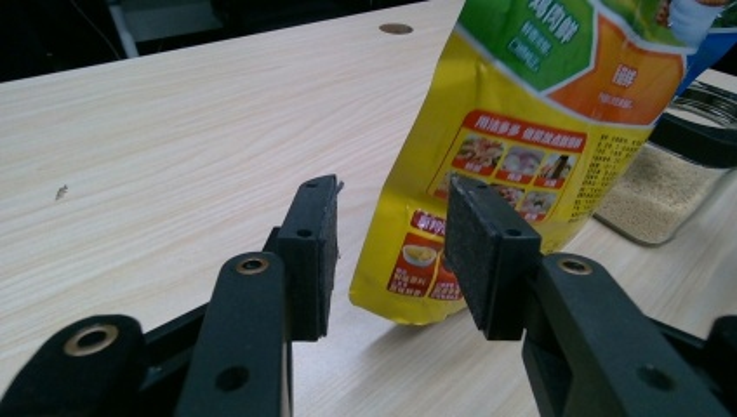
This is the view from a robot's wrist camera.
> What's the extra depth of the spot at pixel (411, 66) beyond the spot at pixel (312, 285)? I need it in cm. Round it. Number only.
37
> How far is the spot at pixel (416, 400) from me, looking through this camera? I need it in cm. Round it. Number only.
17
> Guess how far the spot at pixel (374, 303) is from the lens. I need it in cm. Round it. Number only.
16
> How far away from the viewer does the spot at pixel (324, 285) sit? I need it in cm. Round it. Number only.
8
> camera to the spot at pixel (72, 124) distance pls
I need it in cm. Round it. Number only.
32
